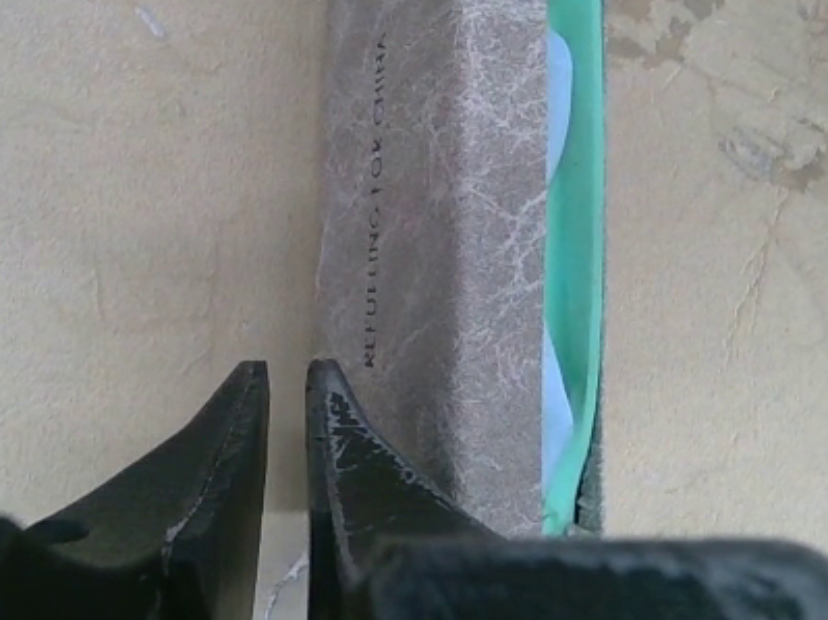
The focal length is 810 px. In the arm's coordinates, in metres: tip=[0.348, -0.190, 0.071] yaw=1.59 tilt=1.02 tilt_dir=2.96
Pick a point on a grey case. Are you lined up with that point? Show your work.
Grey case: at (436, 113)
Where the gripper would land, going straight down: (227, 376)
Gap right in the picture ≈ 0.015 m
Gap up in the picture ≈ 0.043 m
Picture right, in the arm's axes = (cos(yaw), sin(yaw)) = (cos(1.59), sin(1.59)) = (-0.019, 1.000)
Picture up, in the arm's axes = (-sin(yaw), cos(yaw)) = (-1.000, -0.019)
Move = gap right × picture right + gap up × picture up = 0.015 × (-0.019, 1.000) + 0.043 × (-1.000, -0.019) = (-0.043, 0.014) m
Target = tip + move = (0.348, -0.190) + (-0.043, 0.014) = (0.305, -0.176) m
Length of the move = √((-0.043)² + 0.014²) = 0.045 m
Lined up (within 0.02 m)? 0.045 ≥ 0.02, so no
